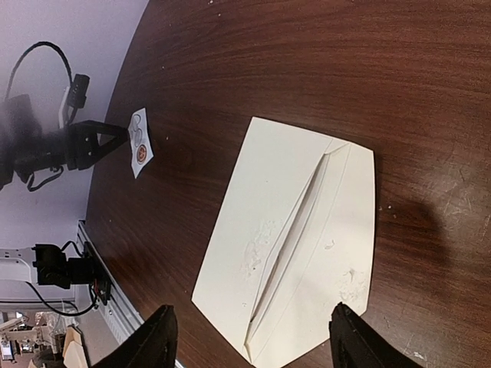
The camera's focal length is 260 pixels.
Which half, top or bottom, does the small white sticker card near (139,126) occupy after the frame is given a three-quarter turn anticlockwise?
top
Without any mirroring error, which side of the gripper does the brown round sticker near (142,149) show up on in the camera image, left or right?
left
